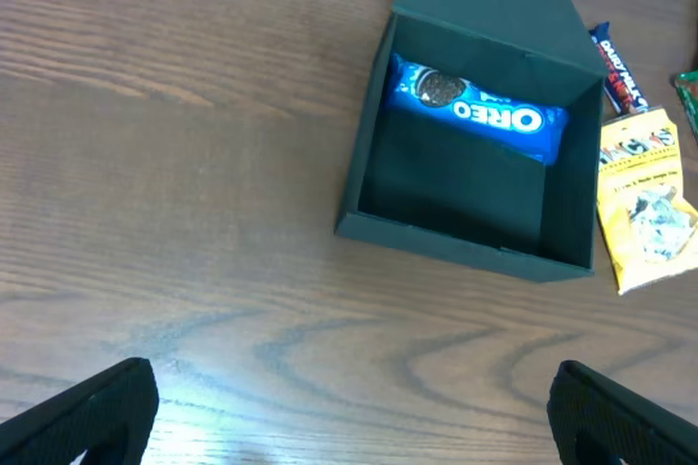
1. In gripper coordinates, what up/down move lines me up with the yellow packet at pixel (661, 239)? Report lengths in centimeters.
10.7 centimetres down
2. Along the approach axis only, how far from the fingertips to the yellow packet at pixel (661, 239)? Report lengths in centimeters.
28.2 centimetres
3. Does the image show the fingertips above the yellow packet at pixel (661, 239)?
No
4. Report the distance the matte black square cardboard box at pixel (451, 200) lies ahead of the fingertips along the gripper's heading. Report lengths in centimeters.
30.4 centimetres
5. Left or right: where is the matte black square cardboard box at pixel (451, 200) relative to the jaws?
Right
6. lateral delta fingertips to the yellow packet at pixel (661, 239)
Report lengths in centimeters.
29.7 centimetres to the right
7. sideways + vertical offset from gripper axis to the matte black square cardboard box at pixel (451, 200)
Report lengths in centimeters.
9.8 centimetres to the right, 7.7 centimetres down
